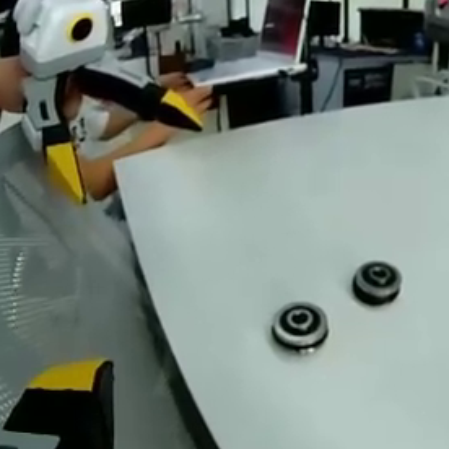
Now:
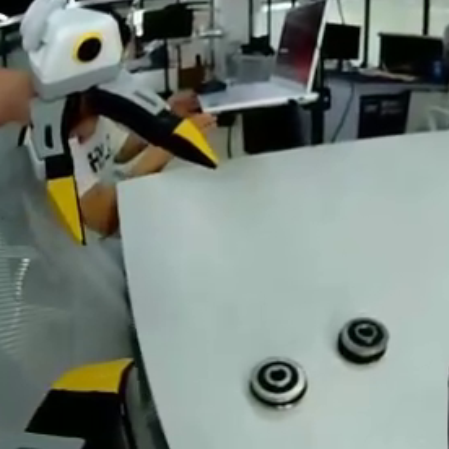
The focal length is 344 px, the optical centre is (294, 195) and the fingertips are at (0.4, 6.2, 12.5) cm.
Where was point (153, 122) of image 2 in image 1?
[140, 94]
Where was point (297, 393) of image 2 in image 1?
[319, 336]
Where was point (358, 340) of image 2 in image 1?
[373, 282]
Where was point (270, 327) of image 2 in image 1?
[285, 276]
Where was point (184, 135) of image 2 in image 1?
[172, 103]
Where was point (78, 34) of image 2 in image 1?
[72, 15]
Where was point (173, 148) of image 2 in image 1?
[163, 118]
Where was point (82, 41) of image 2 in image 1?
[75, 21]
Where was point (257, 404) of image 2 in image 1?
[281, 348]
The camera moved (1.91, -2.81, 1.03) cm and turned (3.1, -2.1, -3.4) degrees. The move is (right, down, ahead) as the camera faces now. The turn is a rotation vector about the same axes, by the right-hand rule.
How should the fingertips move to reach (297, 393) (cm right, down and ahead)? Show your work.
In image 1: (319, 336)
Lens distortion: too large to triangulate
Depth by eye ≈ 22.3 cm
Right of the camera ≈ 0.2 cm
Down from the camera ≈ 14.5 cm
From the fingertips = (right, down, depth) − fingertips = (0.2, 14.5, 22.3) − (0.4, 6.2, 12.5) = (-0.2, 8.3, 9.8) cm
Would closing now pinch that exact spot? no
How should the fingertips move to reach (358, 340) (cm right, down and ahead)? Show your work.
In image 1: (373, 282)
Lens distortion: too large to triangulate
Depth by eye ≈ 26.8 cm
Right of the camera ≈ 5.4 cm
Down from the camera ≈ 12.2 cm
From the fingertips = (right, down, depth) − fingertips = (5.4, 12.2, 26.8) − (0.4, 6.2, 12.5) = (5.0, 6.0, 14.3) cm
Would closing now pinch that exact spot? no
